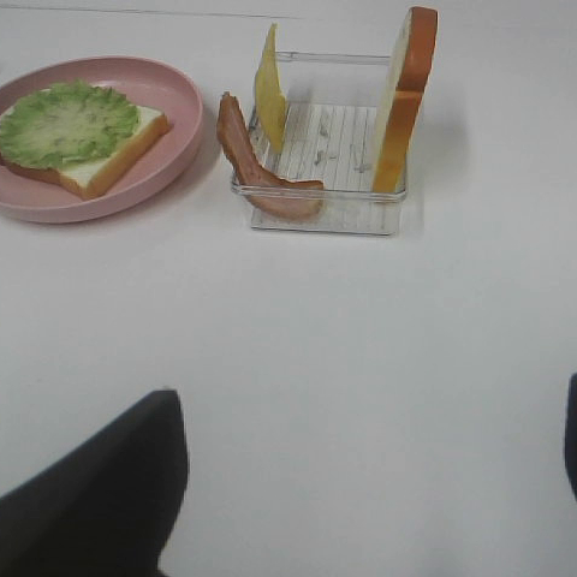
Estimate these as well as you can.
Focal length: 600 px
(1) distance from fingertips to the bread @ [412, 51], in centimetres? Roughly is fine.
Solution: My estimate: 35 cm.
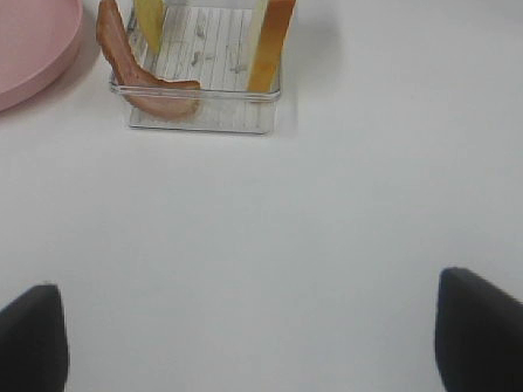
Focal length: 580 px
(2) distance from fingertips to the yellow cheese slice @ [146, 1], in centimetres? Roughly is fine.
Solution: My estimate: 45 cm.
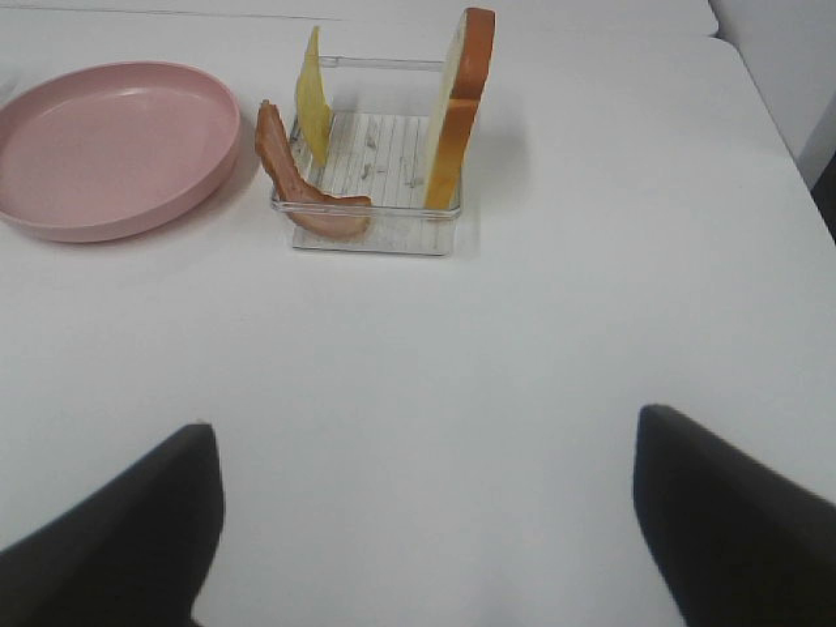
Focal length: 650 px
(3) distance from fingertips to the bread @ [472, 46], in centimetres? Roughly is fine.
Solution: My estimate: 36 cm.
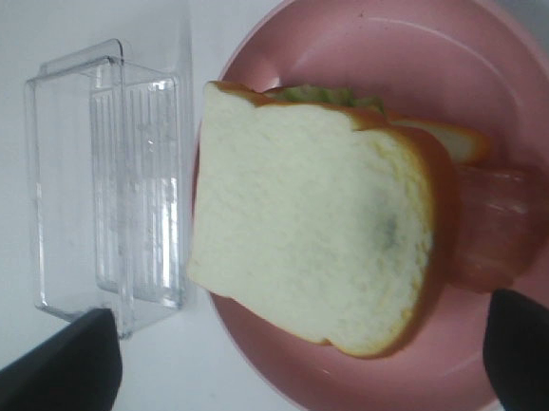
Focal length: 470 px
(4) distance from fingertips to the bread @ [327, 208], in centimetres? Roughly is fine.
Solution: My estimate: 8 cm.
